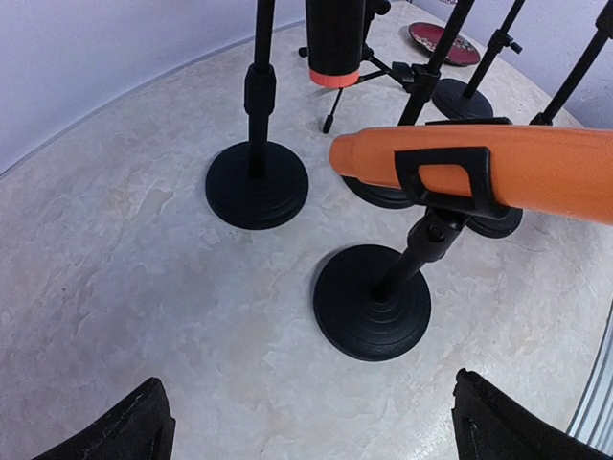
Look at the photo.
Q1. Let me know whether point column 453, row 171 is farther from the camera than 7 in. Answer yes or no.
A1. No.

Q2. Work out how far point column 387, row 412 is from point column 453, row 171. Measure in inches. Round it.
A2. Approximately 9 in.

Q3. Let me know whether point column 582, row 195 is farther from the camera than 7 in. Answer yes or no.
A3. No.

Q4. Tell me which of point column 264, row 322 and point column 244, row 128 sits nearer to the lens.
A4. Point column 264, row 322.

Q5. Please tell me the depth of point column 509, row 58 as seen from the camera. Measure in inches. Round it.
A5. Approximately 27 in.

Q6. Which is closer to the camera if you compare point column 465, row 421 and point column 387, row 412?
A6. Point column 465, row 421.

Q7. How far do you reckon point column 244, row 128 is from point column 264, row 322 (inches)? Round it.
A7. Approximately 9 in.

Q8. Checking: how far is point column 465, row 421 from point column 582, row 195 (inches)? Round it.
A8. Approximately 3 in.

